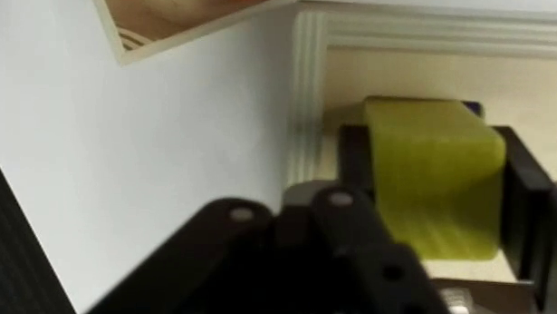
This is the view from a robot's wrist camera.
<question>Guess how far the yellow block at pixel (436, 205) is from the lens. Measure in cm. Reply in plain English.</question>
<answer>The photo places the yellow block at pixel (436, 205) at a depth of 15.6 cm.</answer>
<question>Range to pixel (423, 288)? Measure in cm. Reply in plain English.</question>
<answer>The camera sees pixel (423, 288) at a depth of 9.5 cm.</answer>
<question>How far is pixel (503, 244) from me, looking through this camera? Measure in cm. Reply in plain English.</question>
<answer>The estimated depth of pixel (503, 244) from the camera is 15.2 cm.</answer>
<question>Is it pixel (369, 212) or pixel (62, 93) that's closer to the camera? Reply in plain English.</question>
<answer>Looking at pixel (369, 212) and pixel (62, 93), the camera sits closer to pixel (369, 212).</answer>
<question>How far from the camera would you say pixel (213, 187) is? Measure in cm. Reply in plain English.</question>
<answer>Looking through the camera, pixel (213, 187) is about 33.7 cm away.</answer>
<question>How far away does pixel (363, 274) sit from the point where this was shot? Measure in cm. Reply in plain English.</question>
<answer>The depth of pixel (363, 274) is 9.8 cm.</answer>
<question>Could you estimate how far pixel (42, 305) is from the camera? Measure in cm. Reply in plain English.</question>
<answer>Along the camera's viewing axis, pixel (42, 305) is 121.2 cm out.</answer>
